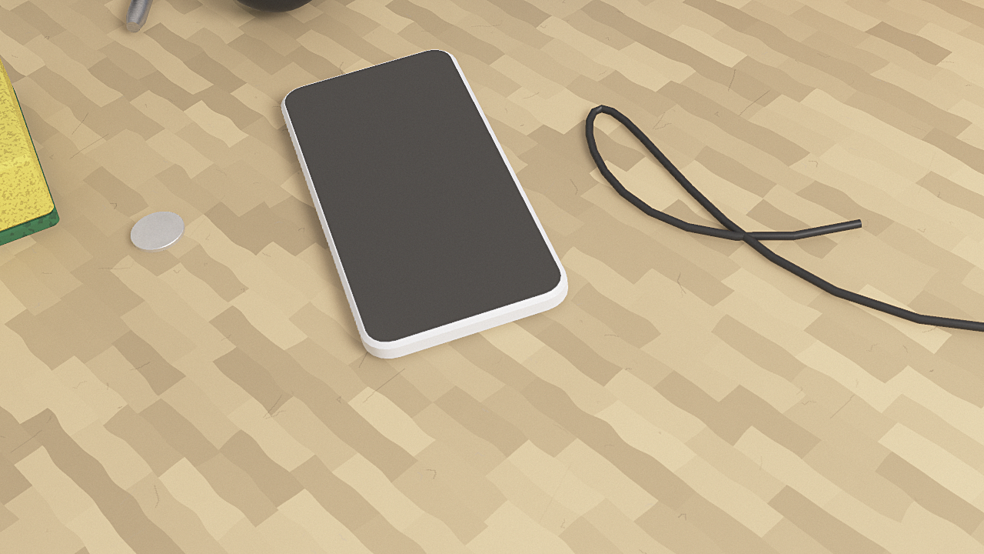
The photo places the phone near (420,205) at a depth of twenty-two inches.
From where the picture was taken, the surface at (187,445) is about nineteen inches away.
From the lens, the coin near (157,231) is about twenty-two inches away.
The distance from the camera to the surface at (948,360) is nineteen inches.
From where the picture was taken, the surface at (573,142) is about twenty-three inches away.
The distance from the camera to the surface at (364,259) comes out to twenty-one inches.
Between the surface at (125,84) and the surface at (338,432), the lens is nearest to the surface at (338,432).
